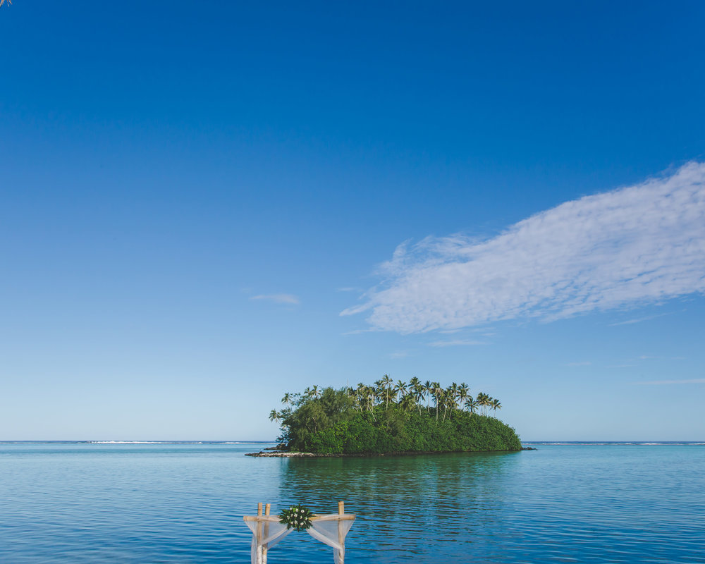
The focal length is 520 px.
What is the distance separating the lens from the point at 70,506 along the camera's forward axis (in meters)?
40.0

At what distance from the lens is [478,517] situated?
1283 inches

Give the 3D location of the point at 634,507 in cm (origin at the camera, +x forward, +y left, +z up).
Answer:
(3806, -2054, -1648)

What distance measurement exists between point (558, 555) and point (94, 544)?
21.8 m

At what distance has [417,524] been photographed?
29.8 meters

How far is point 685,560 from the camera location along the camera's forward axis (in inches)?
882

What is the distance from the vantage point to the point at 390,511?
34.6 metres

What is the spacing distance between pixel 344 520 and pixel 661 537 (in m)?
21.2

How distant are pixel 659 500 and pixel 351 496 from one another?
82.3 feet

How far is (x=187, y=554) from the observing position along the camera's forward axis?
2356cm

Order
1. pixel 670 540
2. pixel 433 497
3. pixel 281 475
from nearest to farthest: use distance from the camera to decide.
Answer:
pixel 670 540
pixel 433 497
pixel 281 475

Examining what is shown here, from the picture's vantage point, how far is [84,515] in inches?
1379

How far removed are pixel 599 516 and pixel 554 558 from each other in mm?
14045

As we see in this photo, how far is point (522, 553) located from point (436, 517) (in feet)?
31.4

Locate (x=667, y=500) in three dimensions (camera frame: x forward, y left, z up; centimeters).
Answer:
(4256, -2573, -1785)

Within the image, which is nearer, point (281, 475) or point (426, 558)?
point (426, 558)

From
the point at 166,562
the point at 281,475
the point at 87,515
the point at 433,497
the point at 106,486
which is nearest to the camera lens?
the point at 166,562

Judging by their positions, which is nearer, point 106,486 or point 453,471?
point 106,486

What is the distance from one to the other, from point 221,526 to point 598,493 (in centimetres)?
3434

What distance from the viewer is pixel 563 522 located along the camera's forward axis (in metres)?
31.4

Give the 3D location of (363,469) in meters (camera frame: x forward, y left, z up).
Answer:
(75.75, -1.59, -27.27)

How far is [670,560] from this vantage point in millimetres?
22516

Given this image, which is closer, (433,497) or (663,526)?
(663,526)
